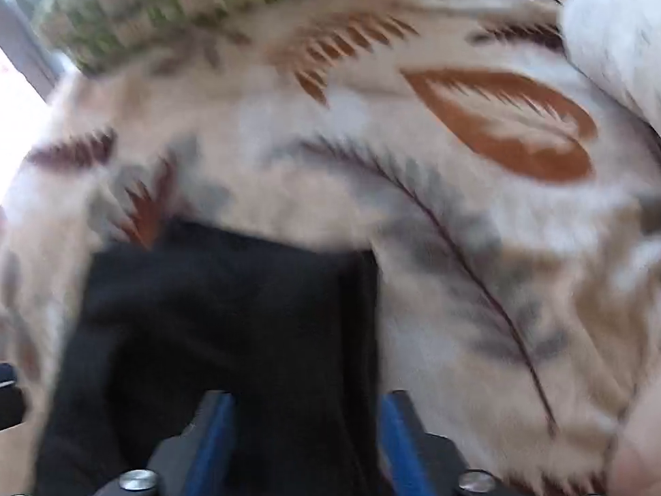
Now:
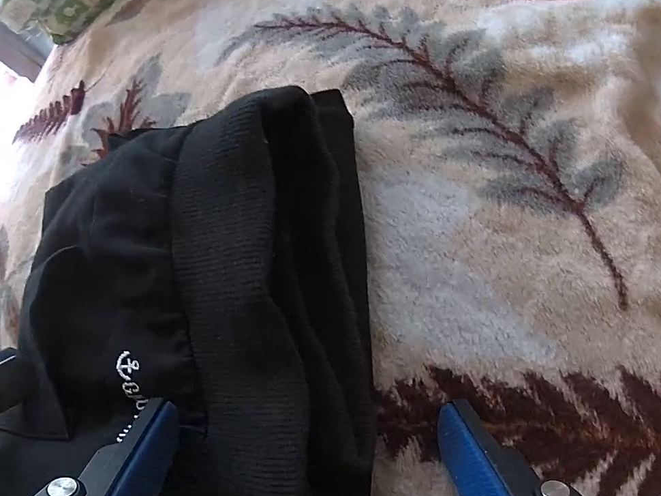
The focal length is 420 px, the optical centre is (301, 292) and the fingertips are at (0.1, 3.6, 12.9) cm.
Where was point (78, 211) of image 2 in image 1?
[142, 296]
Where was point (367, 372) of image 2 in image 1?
[374, 458]
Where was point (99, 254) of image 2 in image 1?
[168, 345]
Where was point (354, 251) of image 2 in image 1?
[372, 371]
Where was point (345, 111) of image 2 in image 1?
[376, 263]
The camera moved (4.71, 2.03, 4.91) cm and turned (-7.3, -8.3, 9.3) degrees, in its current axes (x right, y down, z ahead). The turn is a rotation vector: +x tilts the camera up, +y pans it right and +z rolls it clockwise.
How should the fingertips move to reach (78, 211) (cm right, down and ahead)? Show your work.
Match in image 1: (142, 296)
Lens distortion: too large to triangulate
Depth ≈ 14.8 cm
Right of the camera ≈ -8.9 cm
Down from the camera ≈ -3.2 cm
From the fingertips = (right, down, depth) - fingertips = (-8.9, -3.2, 14.8) - (0.1, 3.6, 12.9) = (-9.0, -6.8, 1.9) cm
Between the fingers? no
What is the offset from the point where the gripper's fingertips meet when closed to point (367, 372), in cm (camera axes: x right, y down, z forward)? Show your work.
Match in image 1: (374, 458)
Lens distortion: too large to triangulate
Depth ≈ 12.3 cm
Right of the camera = (x - centre x) * depth / focal length = (367 - 301) * 12.3 / 420 = 1.9 cm
Down from the camera = (y - centre y) * depth / focal length = (372 - 292) * 12.3 / 420 = 2.3 cm
From the fingertips = (right, down, depth) - fingertips = (1.9, 2.3, 12.3) - (0.1, 3.6, 12.9) = (1.8, -1.3, -0.6) cm
Between the fingers? maybe
